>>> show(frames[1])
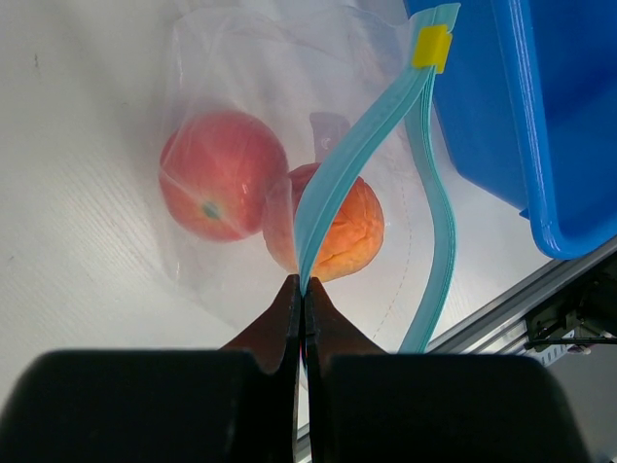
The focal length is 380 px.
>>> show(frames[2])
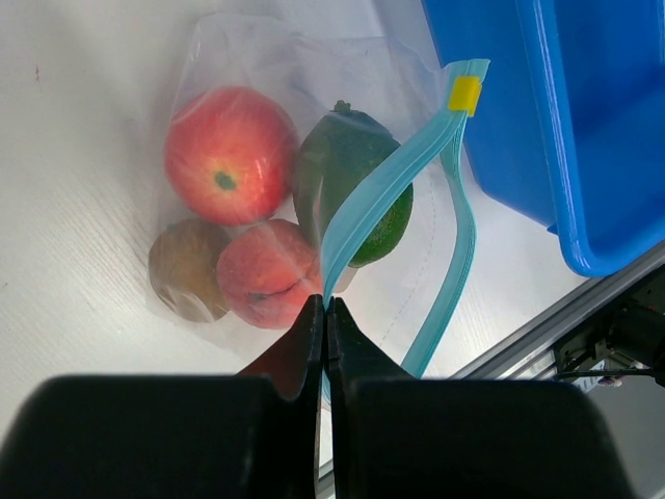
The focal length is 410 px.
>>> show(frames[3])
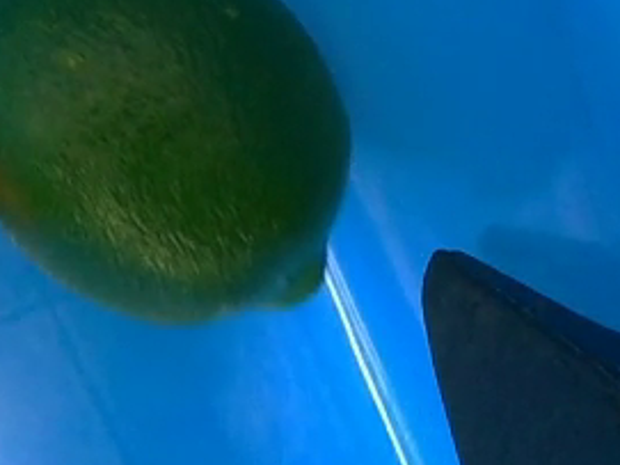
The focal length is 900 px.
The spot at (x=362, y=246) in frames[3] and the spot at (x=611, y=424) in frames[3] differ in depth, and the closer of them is the spot at (x=611, y=424) in frames[3].
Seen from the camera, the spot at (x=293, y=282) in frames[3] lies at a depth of 17.3 centimetres.
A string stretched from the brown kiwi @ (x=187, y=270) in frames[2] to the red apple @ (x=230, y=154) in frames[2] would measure 8.9 centimetres.
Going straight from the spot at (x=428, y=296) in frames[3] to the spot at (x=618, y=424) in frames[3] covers 6.6 centimetres.
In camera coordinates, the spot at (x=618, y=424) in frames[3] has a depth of 9.3 centimetres.
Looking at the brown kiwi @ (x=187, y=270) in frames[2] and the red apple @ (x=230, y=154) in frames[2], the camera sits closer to the red apple.
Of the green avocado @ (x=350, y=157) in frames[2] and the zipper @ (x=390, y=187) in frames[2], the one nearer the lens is the zipper.
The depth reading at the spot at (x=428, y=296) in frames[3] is 15.8 centimetres.
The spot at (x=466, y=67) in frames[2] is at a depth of 16.6 centimetres.
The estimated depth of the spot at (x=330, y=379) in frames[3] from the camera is 22.6 centimetres.
